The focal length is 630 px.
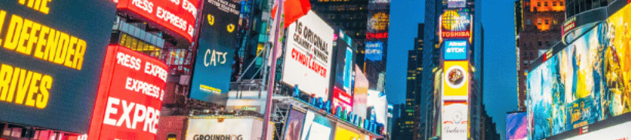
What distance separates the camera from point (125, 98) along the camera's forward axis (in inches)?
1256

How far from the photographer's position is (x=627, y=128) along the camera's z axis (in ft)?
120

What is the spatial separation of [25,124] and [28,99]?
2.97 ft

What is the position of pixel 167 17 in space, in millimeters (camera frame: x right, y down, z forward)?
(-6840, -2610, 32638)

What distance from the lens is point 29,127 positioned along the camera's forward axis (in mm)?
26156

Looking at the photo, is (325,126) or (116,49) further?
(325,126)

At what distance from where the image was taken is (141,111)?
32861 mm

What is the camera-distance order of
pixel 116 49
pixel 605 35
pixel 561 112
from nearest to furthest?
pixel 116 49, pixel 605 35, pixel 561 112

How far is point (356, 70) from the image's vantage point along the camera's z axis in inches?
2623

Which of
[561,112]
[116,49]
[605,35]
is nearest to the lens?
[116,49]

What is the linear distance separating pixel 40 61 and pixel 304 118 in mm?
20468

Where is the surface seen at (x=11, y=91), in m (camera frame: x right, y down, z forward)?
(-10.14, 0.67, 24.68)

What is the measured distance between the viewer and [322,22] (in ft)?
164

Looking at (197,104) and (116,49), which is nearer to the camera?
(116,49)

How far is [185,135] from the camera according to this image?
40.7 meters

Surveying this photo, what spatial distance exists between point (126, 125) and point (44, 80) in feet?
21.6

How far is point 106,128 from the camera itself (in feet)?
102

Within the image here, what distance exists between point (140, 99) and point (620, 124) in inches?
1100

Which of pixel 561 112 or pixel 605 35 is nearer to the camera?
pixel 605 35

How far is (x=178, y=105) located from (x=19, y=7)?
18292 mm

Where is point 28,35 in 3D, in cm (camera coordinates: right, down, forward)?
(-984, -129, 2519)

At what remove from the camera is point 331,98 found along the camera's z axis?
52.0 m

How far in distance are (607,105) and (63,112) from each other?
3154 centimetres
